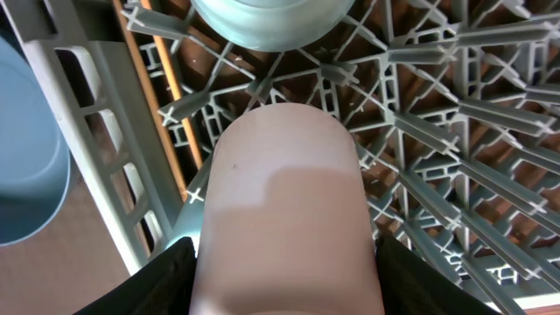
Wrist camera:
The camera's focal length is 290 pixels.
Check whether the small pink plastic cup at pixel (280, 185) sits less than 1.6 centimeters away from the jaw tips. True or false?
False.
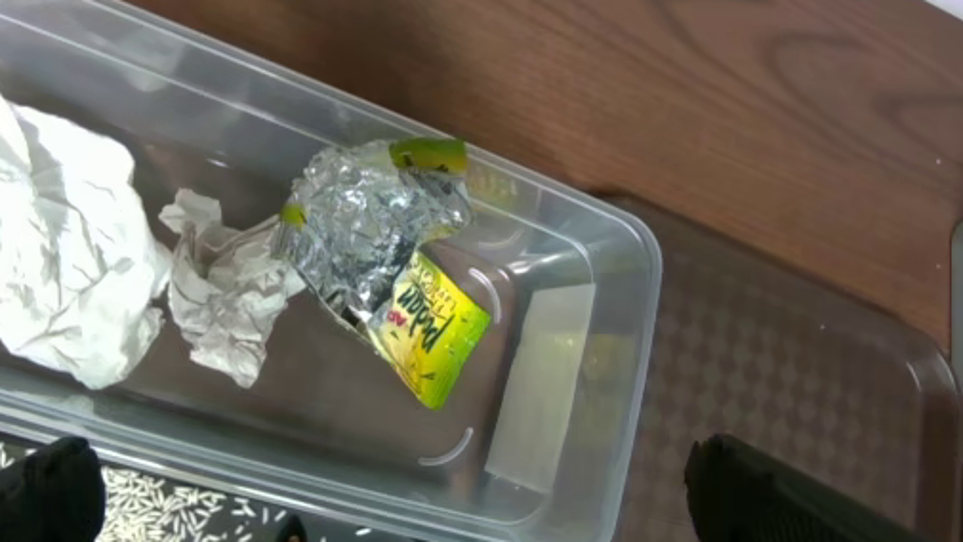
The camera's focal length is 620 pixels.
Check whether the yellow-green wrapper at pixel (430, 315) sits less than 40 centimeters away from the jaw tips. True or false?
True.
